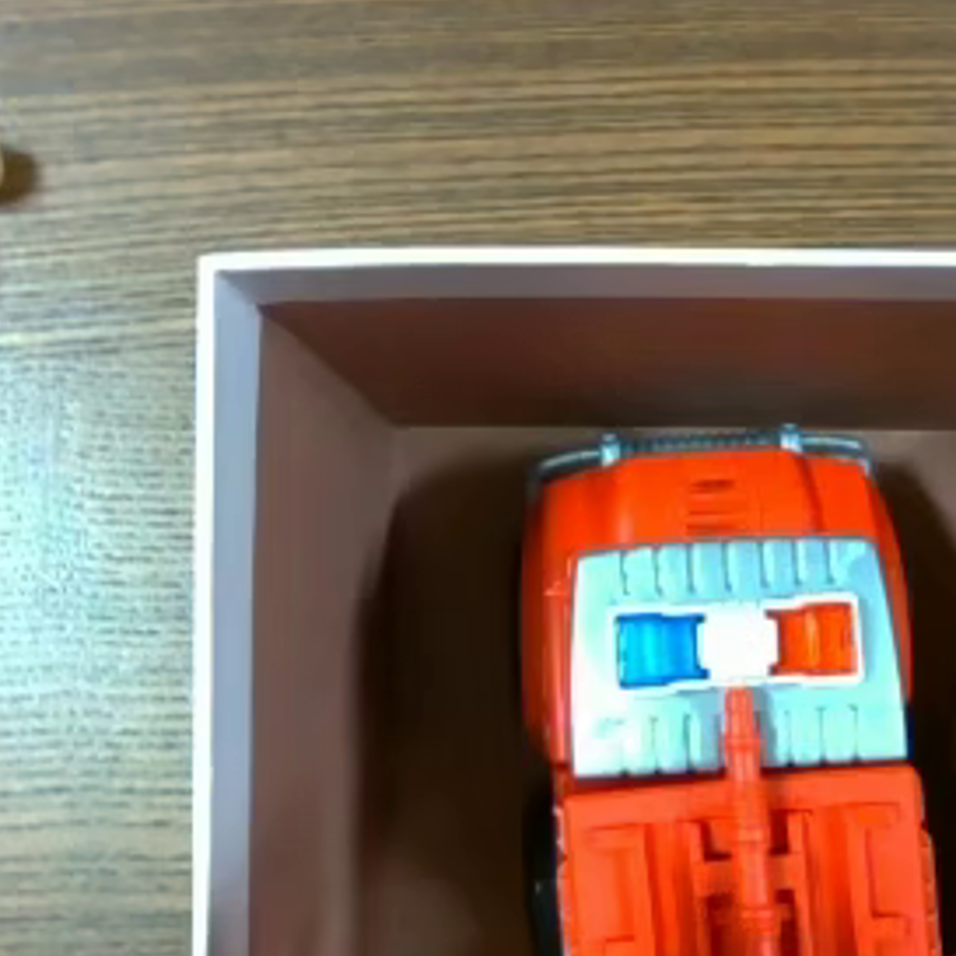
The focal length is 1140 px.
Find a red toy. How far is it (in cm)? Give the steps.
Pixel: (740, 877)
Edges: (558, 824), (917, 787)
Apparent span = √((917 − 558)² + (824 − 787)²) = 361 px
True span ≈ 4.3 cm
Depth = focal length × true span ÷ apparent span = 1140 × 4.3 ÷ 361 = 13.6 cm
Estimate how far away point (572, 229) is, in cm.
20.8
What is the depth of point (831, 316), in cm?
13.3
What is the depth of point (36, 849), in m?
0.205
